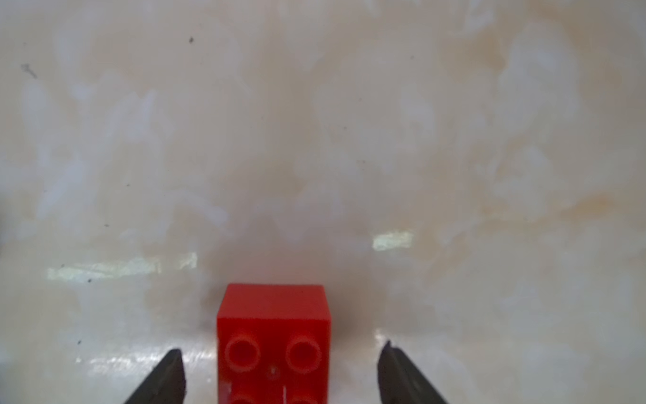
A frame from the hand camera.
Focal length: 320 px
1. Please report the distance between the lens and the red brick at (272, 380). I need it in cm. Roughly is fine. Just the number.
8
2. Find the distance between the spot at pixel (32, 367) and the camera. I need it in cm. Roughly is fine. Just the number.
10
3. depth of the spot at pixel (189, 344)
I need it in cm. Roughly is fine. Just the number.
10
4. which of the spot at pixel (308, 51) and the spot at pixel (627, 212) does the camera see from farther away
spot at pixel (627, 212)
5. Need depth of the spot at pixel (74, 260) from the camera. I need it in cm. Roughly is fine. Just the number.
10
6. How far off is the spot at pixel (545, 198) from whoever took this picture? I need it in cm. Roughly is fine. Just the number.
11
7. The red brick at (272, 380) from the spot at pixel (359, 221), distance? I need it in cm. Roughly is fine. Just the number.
5
